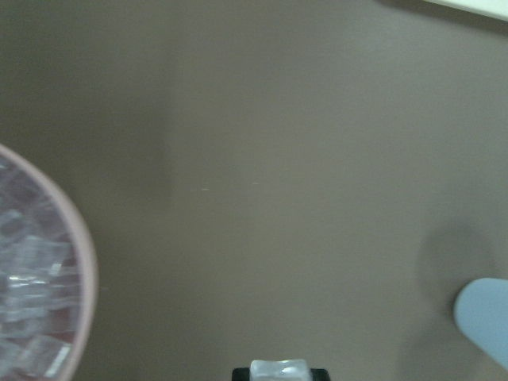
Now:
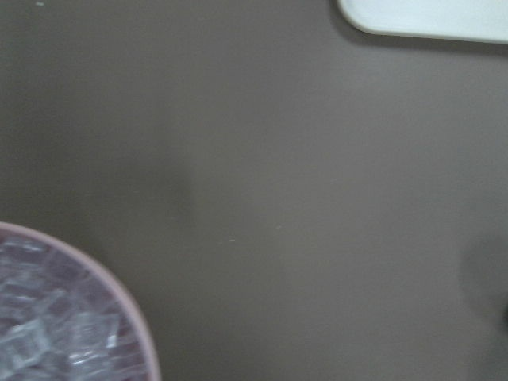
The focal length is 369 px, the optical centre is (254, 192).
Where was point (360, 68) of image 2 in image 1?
[381, 30]
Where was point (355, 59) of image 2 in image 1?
[377, 20]
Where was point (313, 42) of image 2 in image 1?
out of view
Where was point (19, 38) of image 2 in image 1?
out of view
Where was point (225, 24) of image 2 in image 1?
out of view
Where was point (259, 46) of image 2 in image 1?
out of view
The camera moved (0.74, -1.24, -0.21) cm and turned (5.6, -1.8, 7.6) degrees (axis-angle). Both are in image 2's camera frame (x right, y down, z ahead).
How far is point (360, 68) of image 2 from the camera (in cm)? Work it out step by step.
Match in image 1: (381, 30)
Lens distortion: small
Without the rotation = (381, 30) rotated by (-5.6, 1.8, -7.6) degrees = (369, 54)
Disparity in y = 54 - 68 = -14 px
Pixels from centre = 54 - 192 = -138 px
Depth = (focal length · move down - pixels from centre · move ahead) / disparity = (369 · (-1.24) - (-138) · (-0.21)) / (-14) = (-457.56 - 28.98) / (-14) = -486.54 / (-14) = 34.8 cm
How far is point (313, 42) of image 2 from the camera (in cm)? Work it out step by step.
Match in image 1: out of view, so can't triangulate
Depth ≈ 33.6 cm
